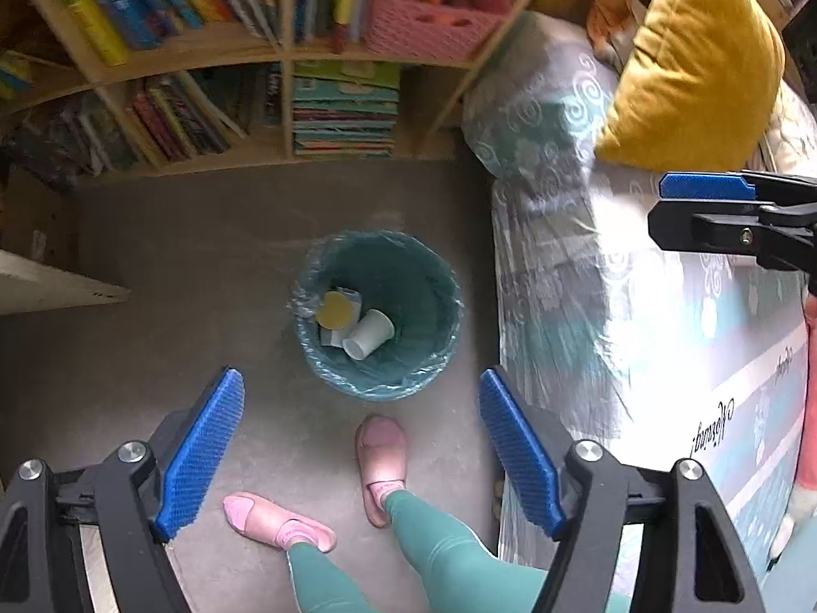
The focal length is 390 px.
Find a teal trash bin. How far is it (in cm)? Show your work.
Position in the image: (410, 371)
Opposite edges: (342, 392), (409, 235)
Size in the image = sqrt((409 - 342)^2 + (392 - 235)^2) = 171 px
Real size ≈ 24.2 cm
Distance = focal length * real size / size in the image = 390 * 24.2 / 171 = 55.2 cm
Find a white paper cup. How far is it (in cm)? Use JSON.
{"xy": [369, 332], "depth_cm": 72.2}
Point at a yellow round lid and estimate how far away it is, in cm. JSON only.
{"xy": [336, 308], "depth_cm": 72.3}
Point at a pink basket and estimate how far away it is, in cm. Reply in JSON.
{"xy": [435, 23], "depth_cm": 40.3}
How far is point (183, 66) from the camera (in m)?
0.436
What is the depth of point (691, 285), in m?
0.443
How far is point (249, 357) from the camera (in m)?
0.752
